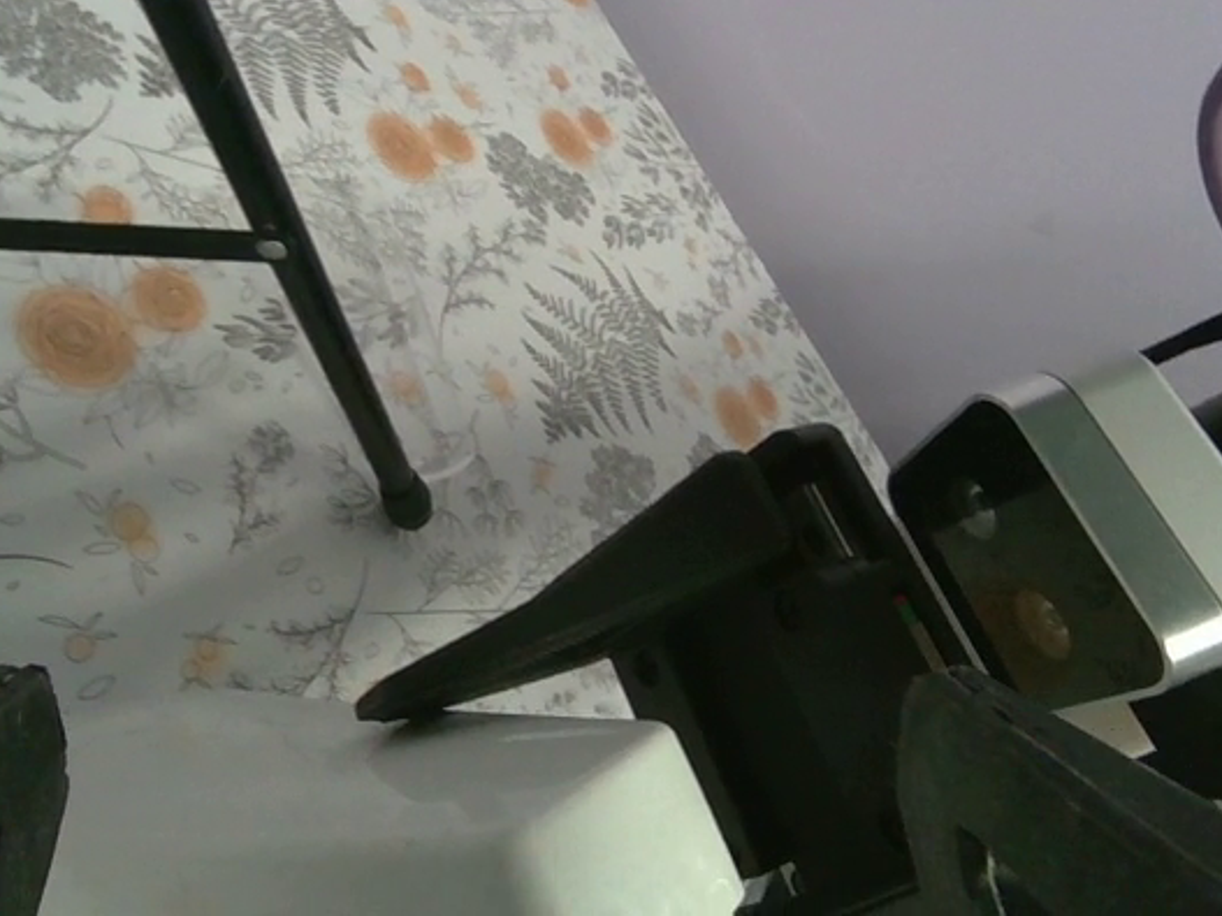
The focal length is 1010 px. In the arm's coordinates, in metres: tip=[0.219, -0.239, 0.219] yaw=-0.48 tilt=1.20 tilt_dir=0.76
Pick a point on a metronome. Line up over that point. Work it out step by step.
Metronome: pixel (409, 812)
Spot straight below the gripper: (226, 818)
Offset right in the image: about 0.015 m
Offset up in the image: about 0.000 m
Image right, in the arm's axes = (cos(yaw), sin(yaw)) = (cos(-0.48), sin(-0.48)) = (0.887, -0.462)
Image up, in the arm's axes = (-sin(yaw), cos(yaw)) = (0.462, 0.887)
Move = offset right * image right + offset up * image up = 0.015 * (0.887, -0.462) + 0.000 * (0.462, 0.887) = (0.013, -0.007) m
Goal = tip + move = (0.219, -0.239) + (0.013, -0.007) = (0.232, -0.246) m
Length of the move = sqrt(0.013^2 + (-0.007)^2) = 0.015 m
Lined up before moving (within 0.02 m)? 0.015 < 0.02, so yes
